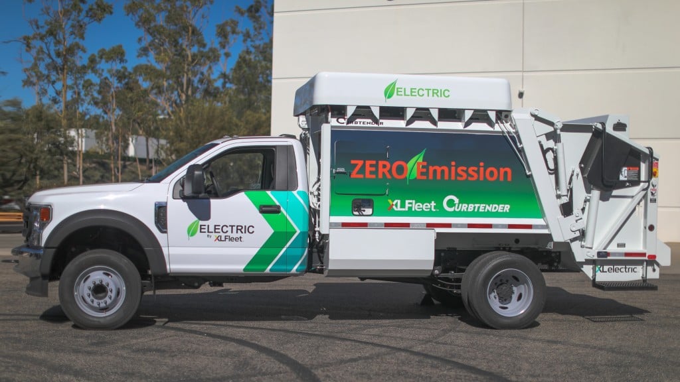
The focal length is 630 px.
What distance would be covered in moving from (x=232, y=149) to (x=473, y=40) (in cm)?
1464

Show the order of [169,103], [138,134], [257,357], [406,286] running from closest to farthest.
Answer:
[257,357] → [406,286] → [169,103] → [138,134]

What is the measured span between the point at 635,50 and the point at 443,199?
15.2 metres

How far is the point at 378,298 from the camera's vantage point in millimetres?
9688

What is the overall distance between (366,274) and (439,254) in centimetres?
102

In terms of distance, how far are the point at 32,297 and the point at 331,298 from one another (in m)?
4.31

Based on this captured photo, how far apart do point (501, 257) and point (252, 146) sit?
326cm

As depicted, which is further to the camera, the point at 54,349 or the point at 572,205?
the point at 572,205

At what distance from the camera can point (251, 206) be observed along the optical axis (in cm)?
727

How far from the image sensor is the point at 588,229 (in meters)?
7.80

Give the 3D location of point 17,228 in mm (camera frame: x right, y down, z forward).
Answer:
(-12158, 1415, 23938)

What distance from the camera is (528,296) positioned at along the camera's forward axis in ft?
24.9

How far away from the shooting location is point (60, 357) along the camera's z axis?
596 centimetres

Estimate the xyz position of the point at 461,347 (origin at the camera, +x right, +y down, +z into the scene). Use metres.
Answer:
(1.27, 1.64, 6.66)

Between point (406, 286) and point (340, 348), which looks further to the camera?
point (406, 286)

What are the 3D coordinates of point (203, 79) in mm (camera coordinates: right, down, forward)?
(-10501, -8559, 48844)

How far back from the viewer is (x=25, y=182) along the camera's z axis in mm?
18047

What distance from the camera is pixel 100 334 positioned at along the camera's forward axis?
6.93 meters

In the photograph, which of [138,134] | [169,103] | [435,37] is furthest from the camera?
[138,134]

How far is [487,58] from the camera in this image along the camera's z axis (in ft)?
66.4

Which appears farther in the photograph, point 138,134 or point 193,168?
point 138,134

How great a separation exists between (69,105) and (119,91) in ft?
12.1

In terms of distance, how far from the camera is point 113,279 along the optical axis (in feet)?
23.2
